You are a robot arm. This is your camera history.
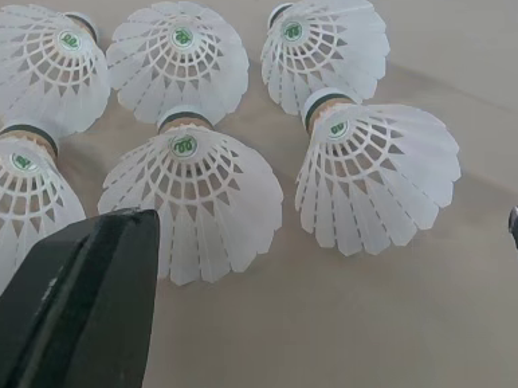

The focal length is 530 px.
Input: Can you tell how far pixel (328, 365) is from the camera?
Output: It's roughly 16.1 centimetres from the lens.
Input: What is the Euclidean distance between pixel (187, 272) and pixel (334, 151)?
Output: It's about 7.0 centimetres.
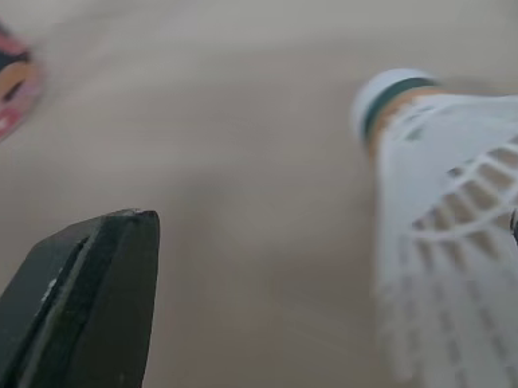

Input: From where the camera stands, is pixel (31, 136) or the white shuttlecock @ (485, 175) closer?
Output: It's the white shuttlecock @ (485, 175).
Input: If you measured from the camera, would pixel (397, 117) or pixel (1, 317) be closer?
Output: Pixel (1, 317) is in front.
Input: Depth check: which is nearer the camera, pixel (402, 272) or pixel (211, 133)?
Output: Pixel (402, 272) is nearer.
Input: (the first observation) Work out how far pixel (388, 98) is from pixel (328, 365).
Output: Just about 14.6 centimetres.
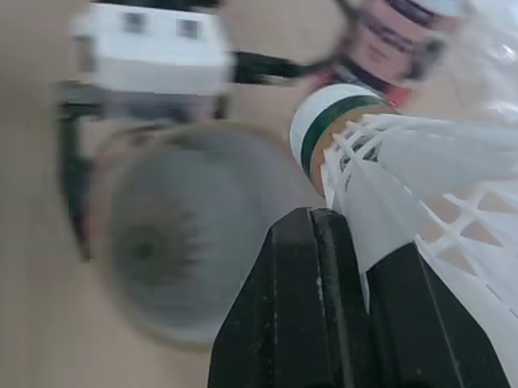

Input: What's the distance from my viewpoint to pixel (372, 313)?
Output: Close to 6.6 centimetres.
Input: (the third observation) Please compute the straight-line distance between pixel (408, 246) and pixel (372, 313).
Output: About 1.1 centimetres apart.
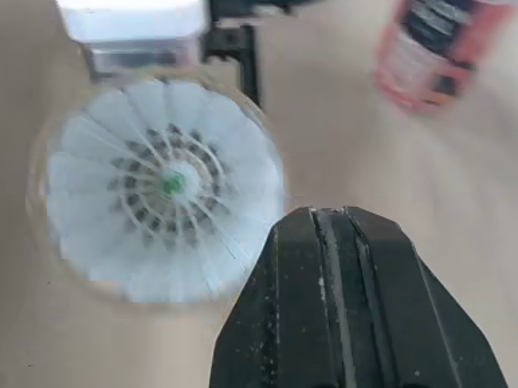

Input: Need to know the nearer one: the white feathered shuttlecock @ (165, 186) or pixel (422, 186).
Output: The white feathered shuttlecock @ (165, 186) is nearer.
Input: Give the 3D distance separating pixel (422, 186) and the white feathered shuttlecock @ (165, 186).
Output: They're about 19.1 centimetres apart.
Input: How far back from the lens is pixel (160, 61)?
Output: It's about 17.1 centimetres away.
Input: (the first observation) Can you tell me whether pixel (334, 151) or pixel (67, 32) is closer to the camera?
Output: I'd say pixel (334, 151).
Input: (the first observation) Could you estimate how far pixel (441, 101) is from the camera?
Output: 25.4 centimetres, roughly.
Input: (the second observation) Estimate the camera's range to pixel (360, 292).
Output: About 12.5 centimetres from the camera.
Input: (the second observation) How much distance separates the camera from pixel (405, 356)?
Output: Maybe 11.2 centimetres.
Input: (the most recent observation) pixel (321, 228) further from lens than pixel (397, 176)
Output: No
